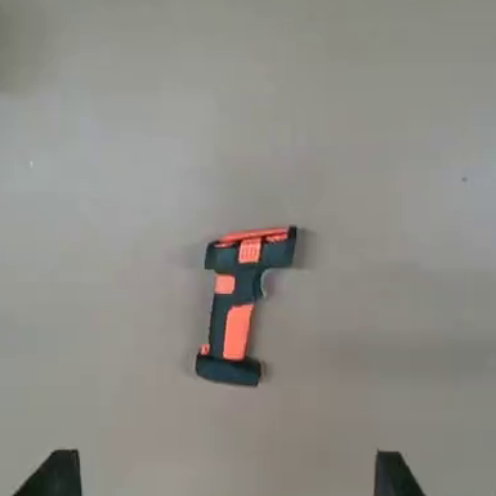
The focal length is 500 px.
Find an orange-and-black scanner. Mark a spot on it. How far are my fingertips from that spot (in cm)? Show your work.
Where the fingertips would meet: pixel (230, 459), depth ≈ 15.6 cm
Orange-and-black scanner: pixel (238, 258), depth ≈ 57.4 cm
Forward = object depth - fingertip depth = 57.4 - 15.6 = 41.8 cm
Right of the fingertips ≈ -1.3 cm
Down from the fingertips ≈ -9.5 cm
Total distance = √(forward² + right² + down²) = √(41.8² + (-1.3)² + (-9.5)²) = 42.9 cm
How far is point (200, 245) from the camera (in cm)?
59.9
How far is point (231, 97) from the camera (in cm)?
57.0
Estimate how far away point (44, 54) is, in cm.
56.6
